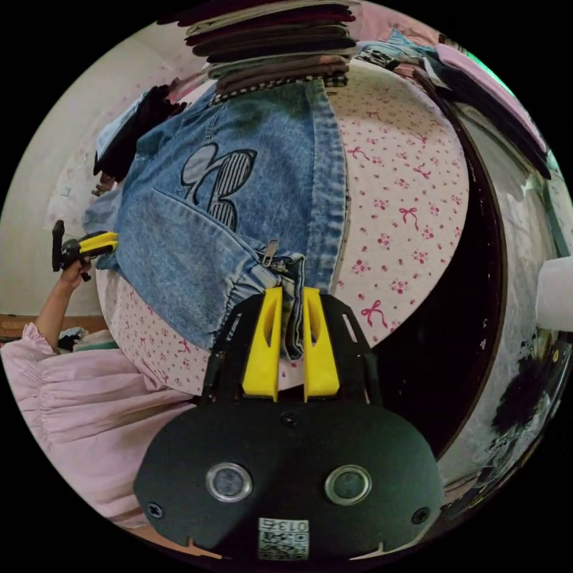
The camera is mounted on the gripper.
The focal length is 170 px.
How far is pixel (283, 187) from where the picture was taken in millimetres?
It's about 236 mm away.
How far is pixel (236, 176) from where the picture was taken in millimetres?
It's about 262 mm away.
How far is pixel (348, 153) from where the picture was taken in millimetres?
It's about 223 mm away.
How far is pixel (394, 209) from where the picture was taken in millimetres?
It's about 203 mm away.
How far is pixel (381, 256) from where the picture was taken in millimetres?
It's about 208 mm away.
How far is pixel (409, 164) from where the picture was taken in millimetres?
It's about 194 mm away.
